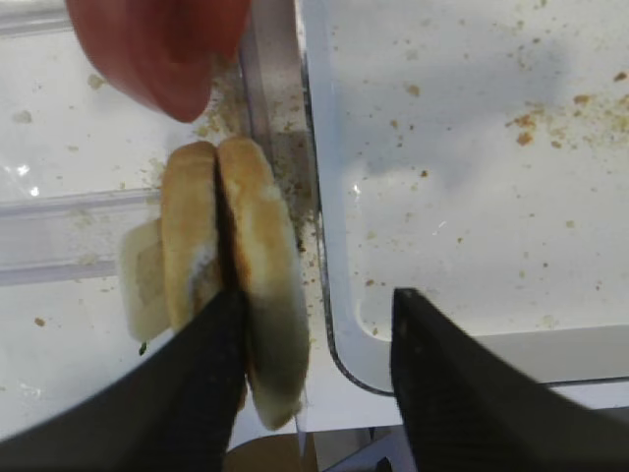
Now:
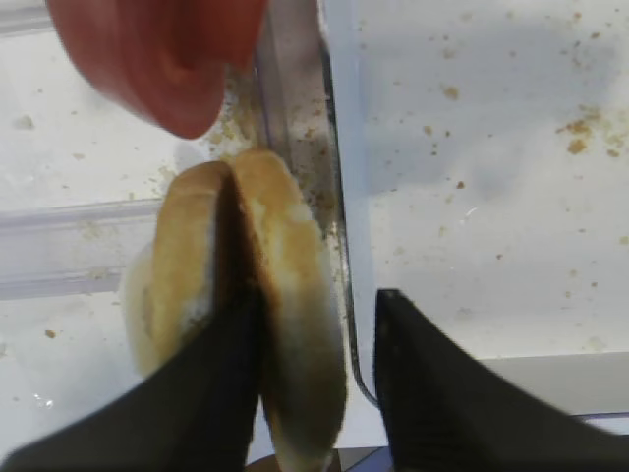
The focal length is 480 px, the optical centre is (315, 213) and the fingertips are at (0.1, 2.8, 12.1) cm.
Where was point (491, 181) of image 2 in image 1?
[452, 170]
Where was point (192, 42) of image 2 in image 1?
[186, 37]
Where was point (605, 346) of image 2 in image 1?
[557, 323]
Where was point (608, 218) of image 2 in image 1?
[555, 204]
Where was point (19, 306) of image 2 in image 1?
[10, 294]
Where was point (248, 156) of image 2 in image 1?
[229, 143]
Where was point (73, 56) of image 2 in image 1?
[85, 45]
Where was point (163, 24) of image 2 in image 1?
[163, 19]
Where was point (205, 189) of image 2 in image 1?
[204, 158]
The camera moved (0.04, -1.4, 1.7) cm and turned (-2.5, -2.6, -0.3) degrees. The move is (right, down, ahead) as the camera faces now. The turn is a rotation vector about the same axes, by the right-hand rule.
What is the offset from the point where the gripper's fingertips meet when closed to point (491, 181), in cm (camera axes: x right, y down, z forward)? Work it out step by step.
Same point in image 1: (452, 170)
Lens distortion: small
With the camera's turn undone = (452, 170) rotated by (2.5, 2.6, 0.3) degrees = (477, 149)
Parallax in y = 149 - 181 = -32 px
Pixels from centre = 149 - 213 = -64 px
Depth = (focal length · move down - pixels from centre · move ahead) / parallax = (480 · (-1.4) - (-64) · 1.7) / (-32) = (-672 - (-108.8)) / (-32) = -563.2 / (-32) = 17.6 cm
Right of the camera = (x - centre x) · depth / focal length = (491 - 315) · 17.6 / 480 = 6.5 cm
Down from the camera = (y - centre y) · depth / focal length = (181 - 213) · 17.6 / 480 = -1.2 cm
From the fingertips = (right, down, depth) - fingertips = (6.5, -1.2, 17.6) - (0.1, 2.8, 12.1) = (6.4, -4.0, 5.5) cm
Between the fingers? no
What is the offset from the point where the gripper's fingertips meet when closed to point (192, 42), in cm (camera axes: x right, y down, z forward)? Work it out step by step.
Same point in image 1: (186, 37)
Lens distortion: small
With the camera's turn undone = (186, 37) rotated by (2.5, 2.6, 0.3) degrees = (208, 14)
Parallax in y = 14 - 42 = -28 px
Pixels from centre = 14 - 213 = -199 px
Depth = (focal length · move down - pixels from centre · move ahead) / parallax = (480 · (-1.4) - (-199) · 1.7) / (-28) = (-672 - (-338.3)) / (-28) = -333.7 / (-28) = 11.9 cm
Right of the camera = (x - centre x) · depth / focal length = (192 - 315) · 11.9 / 480 = -3.0 cm
Down from the camera = (y - centre y) · depth / focal length = (42 - 213) · 11.9 / 480 = -4.2 cm
From the fingertips = (right, down, depth) - fingertips = (-3.0, -4.2, 11.9) - (0.1, 2.8, 12.1) = (-3.1, -7.0, -0.2) cm
Between the fingers? no
